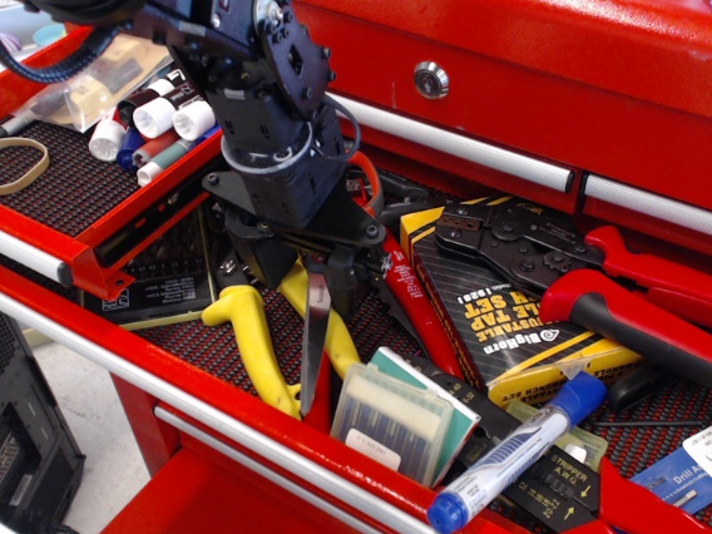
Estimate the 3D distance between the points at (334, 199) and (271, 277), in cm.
7.2
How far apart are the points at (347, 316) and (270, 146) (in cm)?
11.0
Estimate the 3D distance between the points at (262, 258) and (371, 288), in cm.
5.9
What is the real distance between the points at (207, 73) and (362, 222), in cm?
9.4
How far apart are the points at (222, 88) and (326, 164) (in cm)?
6.8
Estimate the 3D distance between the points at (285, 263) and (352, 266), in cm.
7.3
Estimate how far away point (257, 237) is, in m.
0.384
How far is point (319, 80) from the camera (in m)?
0.314
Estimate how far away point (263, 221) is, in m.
0.360
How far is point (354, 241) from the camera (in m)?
0.346
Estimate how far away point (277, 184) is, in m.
0.329
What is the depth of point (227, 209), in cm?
39.2
